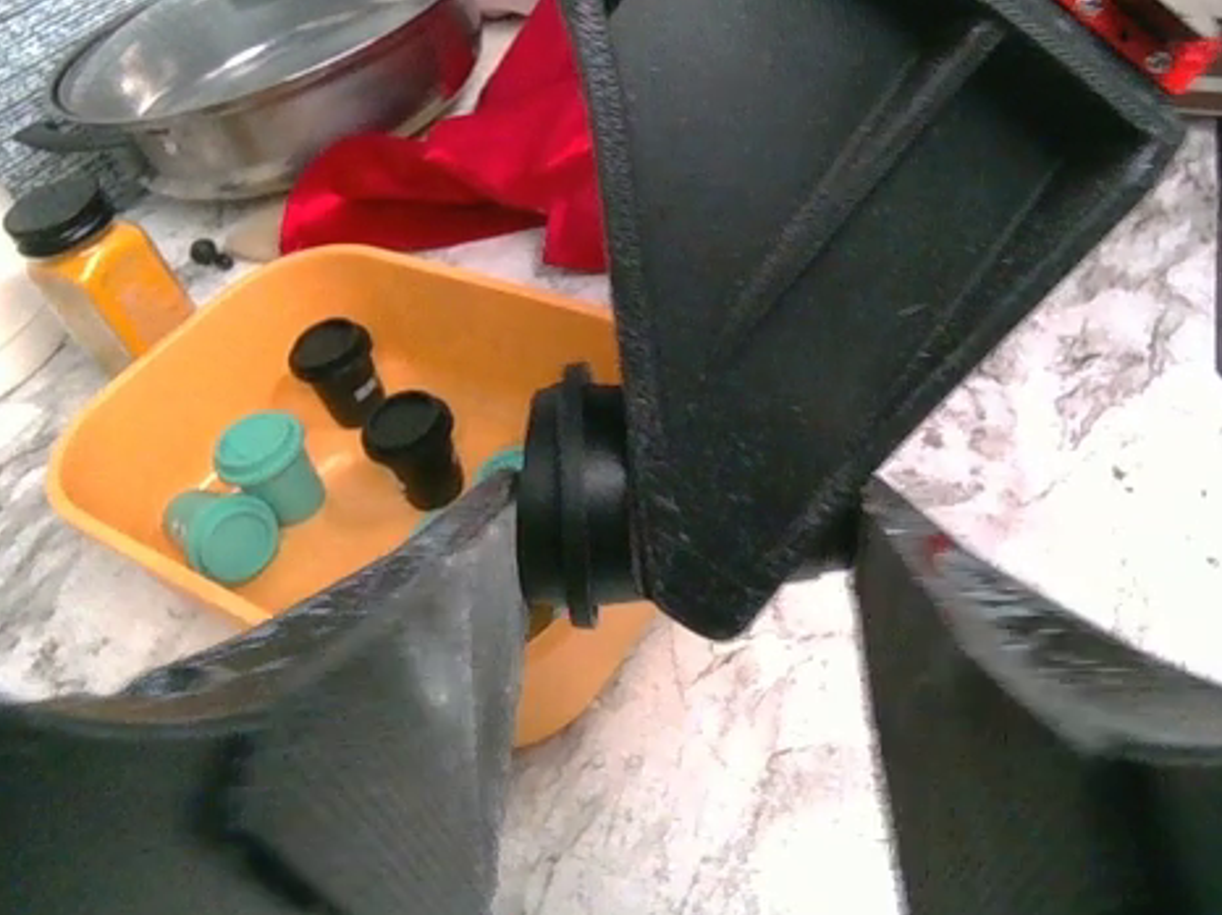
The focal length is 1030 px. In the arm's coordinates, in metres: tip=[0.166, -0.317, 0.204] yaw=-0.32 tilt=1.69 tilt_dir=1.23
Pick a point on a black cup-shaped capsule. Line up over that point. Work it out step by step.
Black cup-shaped capsule: pixel (407, 433)
Going straight down, the gripper lands at: (659, 494)
Gap right in the picture ≈ -0.133 m
Gap up in the picture ≈ 0.173 m
Picture right, in the arm's axes = (cos(yaw), sin(yaw)) = (cos(-0.32), sin(-0.32)) = (0.949, -0.315)
Picture up, in the arm's axes = (-sin(yaw), cos(yaw)) = (0.315, 0.949)
Move = gap right · picture right + gap up · picture up = -0.133 · (0.949, -0.315) + 0.173 · (0.315, 0.949) = (-0.072, 0.206) m
Target = tip + move = (0.166, -0.317) + (-0.072, 0.206) = (0.094, -0.111) m
Distance to move = √((-0.072)² + 0.206²) = 0.218 m
Lined up before the move (within 0.02 m)? 0.218 ≥ 0.02, so no
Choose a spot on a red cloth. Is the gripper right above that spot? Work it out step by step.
Red cloth: pixel (502, 169)
Going straight down, the gripper lands at: (659, 494)
Gap right in the picture ≈ -0.128 m
Gap up in the picture ≈ 0.374 m
Picture right, in the arm's axes = (cos(yaw), sin(yaw)) = (cos(-0.32), sin(-0.32)) = (0.949, -0.315)
Picture up, in the arm's axes = (-sin(yaw), cos(yaw)) = (0.315, 0.949)
Move = gap right · picture right + gap up · picture up = -0.128 · (0.949, -0.315) + 0.374 · (0.315, 0.949) = (-0.004, 0.395) m
Target = tip + move = (0.166, -0.317) + (-0.004, 0.395) = (0.162, 0.078) m
Distance to move = √((-0.004)² + 0.395²) = 0.395 m
Lined up (within 0.02 m)? 0.395 ≥ 0.02, so no
